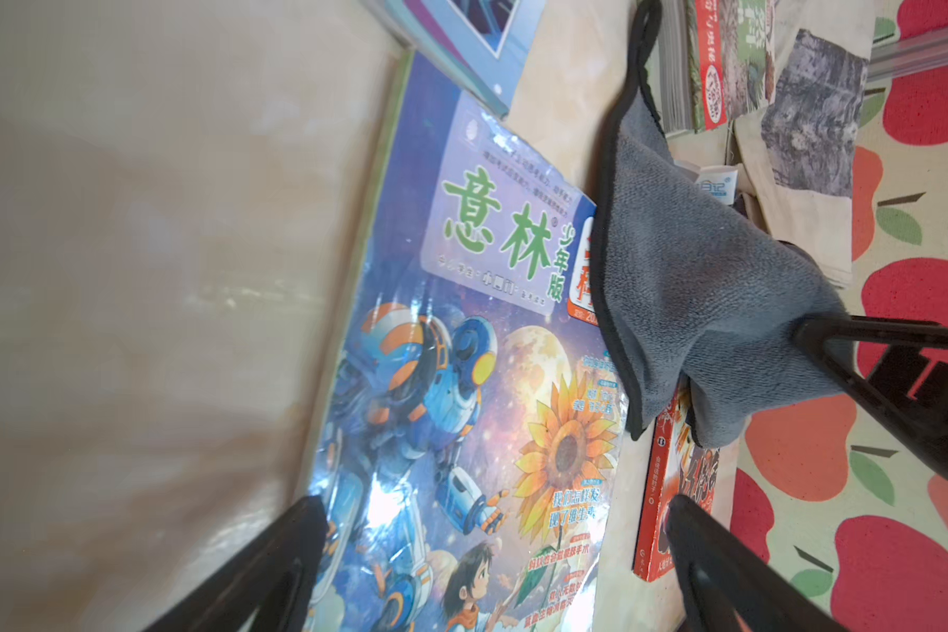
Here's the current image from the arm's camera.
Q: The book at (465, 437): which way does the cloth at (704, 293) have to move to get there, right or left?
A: left
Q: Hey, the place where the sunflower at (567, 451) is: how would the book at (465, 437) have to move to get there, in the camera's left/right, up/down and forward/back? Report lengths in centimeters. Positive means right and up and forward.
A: +5.3, -2.4, +5.1
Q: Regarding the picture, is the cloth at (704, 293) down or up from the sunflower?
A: up
